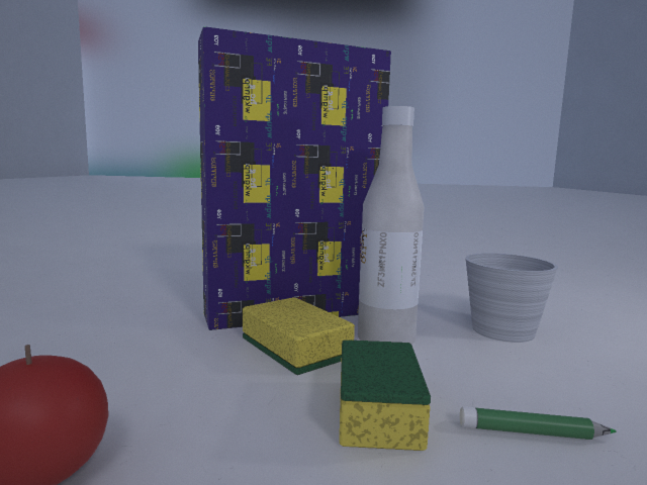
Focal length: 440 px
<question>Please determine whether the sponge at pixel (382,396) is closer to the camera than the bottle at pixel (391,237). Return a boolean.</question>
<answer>True</answer>
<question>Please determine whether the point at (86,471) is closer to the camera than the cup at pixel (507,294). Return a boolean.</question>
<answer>True</answer>
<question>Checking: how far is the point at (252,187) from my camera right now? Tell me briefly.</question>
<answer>The point at (252,187) sits about 45.7cm away.</answer>
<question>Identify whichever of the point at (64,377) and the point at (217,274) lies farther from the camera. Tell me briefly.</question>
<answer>I think the point at (217,274).</answer>
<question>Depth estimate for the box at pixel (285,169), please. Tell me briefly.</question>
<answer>Maybe 46.6cm.</answer>
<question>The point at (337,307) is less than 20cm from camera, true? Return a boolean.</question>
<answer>False</answer>
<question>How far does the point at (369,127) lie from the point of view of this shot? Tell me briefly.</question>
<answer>Its depth is about 49.1cm.</answer>
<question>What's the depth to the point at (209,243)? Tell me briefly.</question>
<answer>The point at (209,243) sits about 45.1cm away.</answer>
